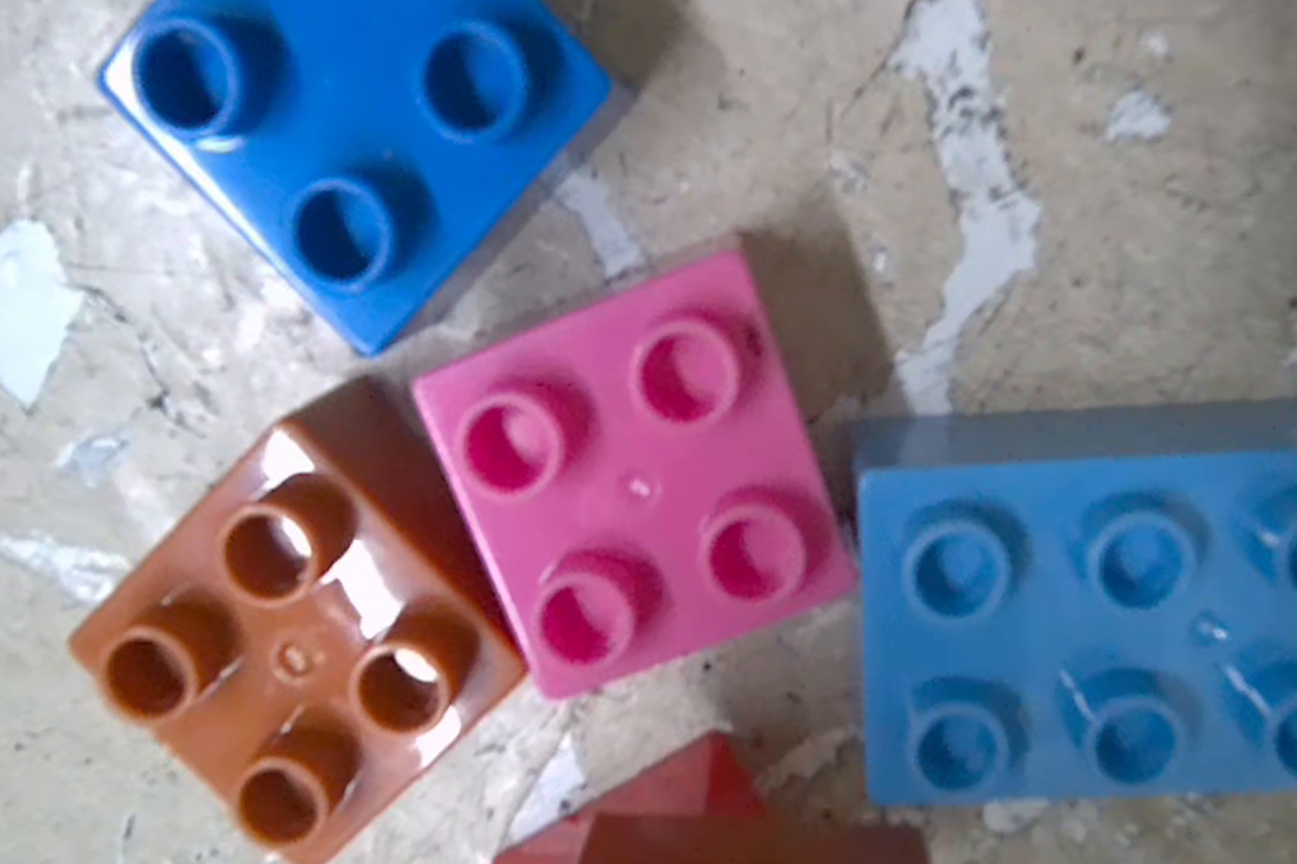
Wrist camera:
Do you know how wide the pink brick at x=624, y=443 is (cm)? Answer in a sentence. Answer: For the pink brick at x=624, y=443, the width is 3.0 centimetres.
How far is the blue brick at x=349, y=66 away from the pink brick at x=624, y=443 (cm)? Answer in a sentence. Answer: The segment joining the blue brick at x=349, y=66 and the pink brick at x=624, y=443 has a length of 3.7 centimetres.
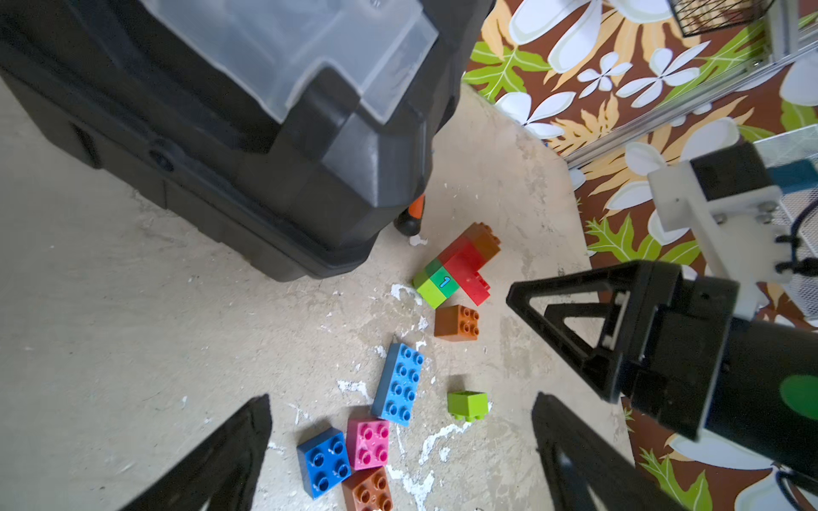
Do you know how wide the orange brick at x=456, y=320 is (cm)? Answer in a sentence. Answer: For the orange brick at x=456, y=320, the width is 4.8 centimetres.
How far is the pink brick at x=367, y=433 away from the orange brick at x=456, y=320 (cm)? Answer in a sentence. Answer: The segment joining the pink brick at x=367, y=433 and the orange brick at x=456, y=320 has a length of 13.7 centimetres.
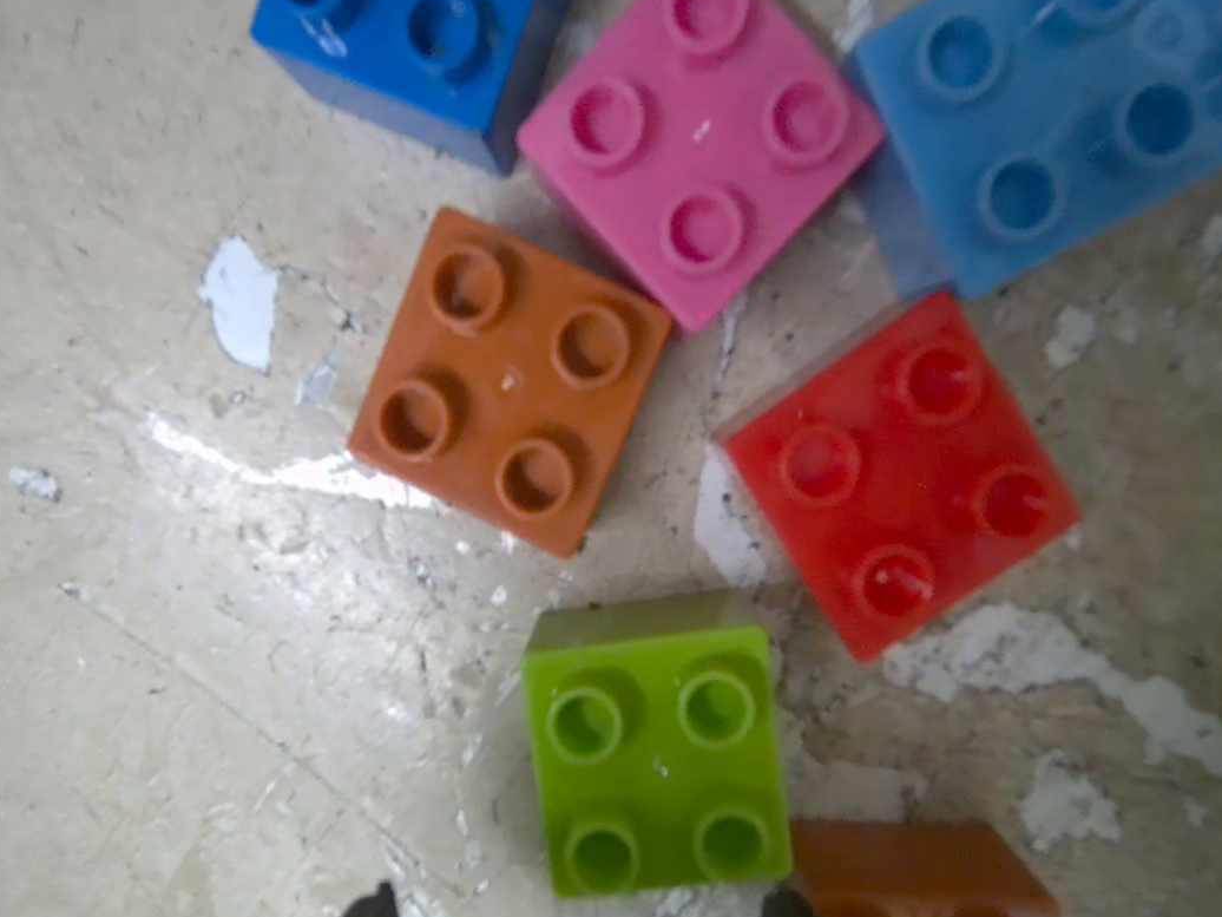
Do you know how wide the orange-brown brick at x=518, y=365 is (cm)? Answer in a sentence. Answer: For the orange-brown brick at x=518, y=365, the width is 3.2 centimetres.
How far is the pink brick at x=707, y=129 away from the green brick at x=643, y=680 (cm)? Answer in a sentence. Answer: The segment joining the pink brick at x=707, y=129 and the green brick at x=643, y=680 has a length of 6.2 centimetres.
